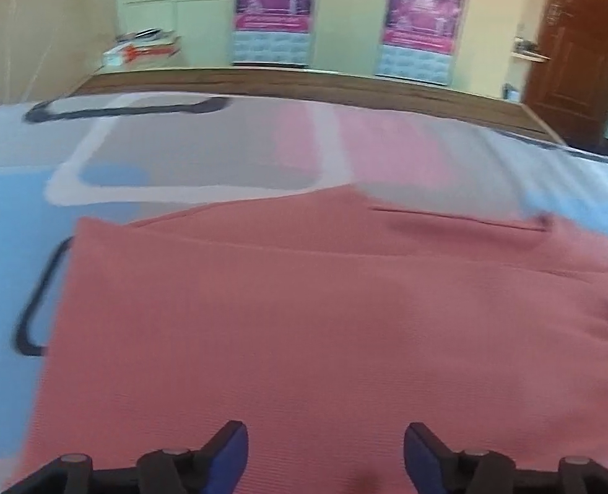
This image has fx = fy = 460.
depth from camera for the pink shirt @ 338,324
24.0 cm
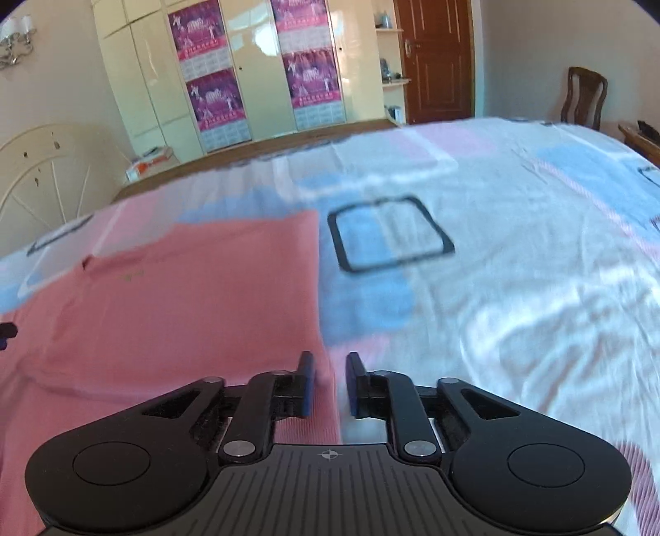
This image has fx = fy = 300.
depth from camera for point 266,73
190.3 cm
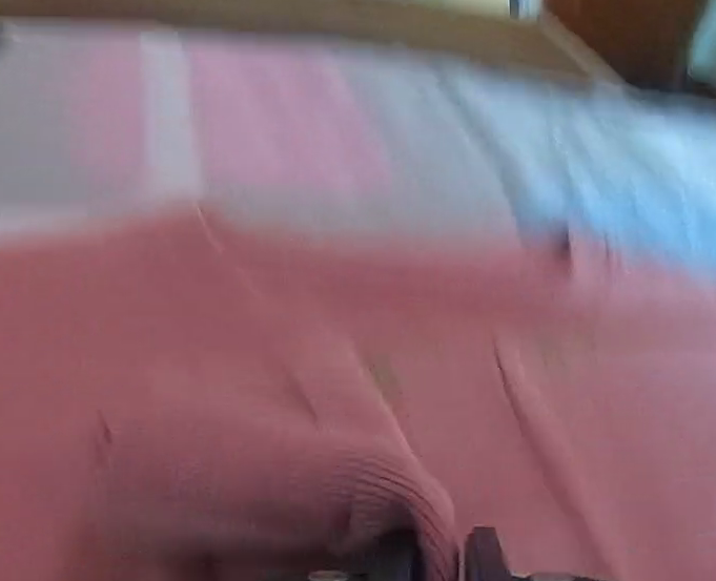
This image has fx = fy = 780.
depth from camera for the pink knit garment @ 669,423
26.5 cm
